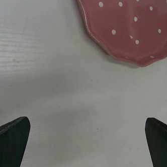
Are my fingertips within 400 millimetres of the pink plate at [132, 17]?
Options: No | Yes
Yes
